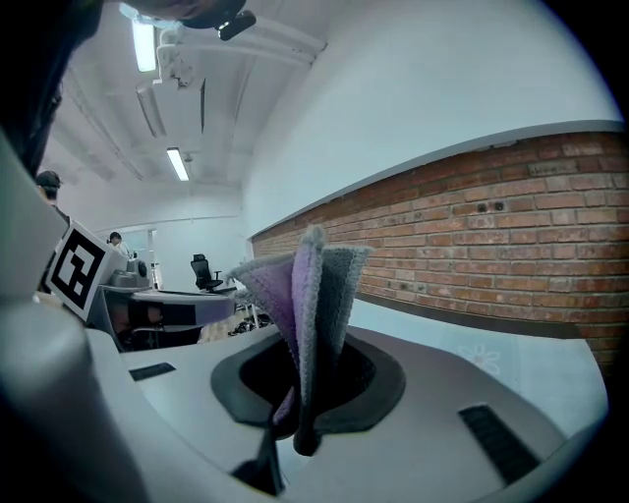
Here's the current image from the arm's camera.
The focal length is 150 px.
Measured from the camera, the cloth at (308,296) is 7 centimeters away.
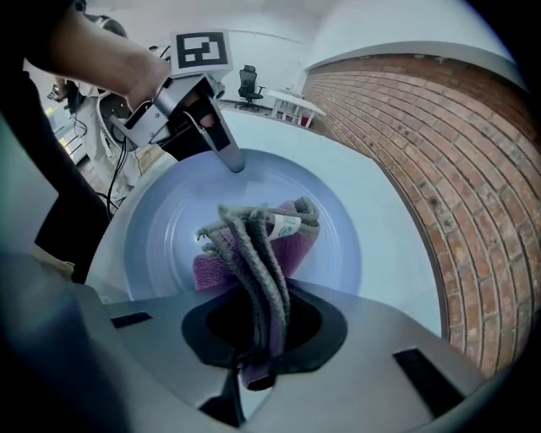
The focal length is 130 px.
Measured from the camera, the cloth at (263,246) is 9 centimeters away.
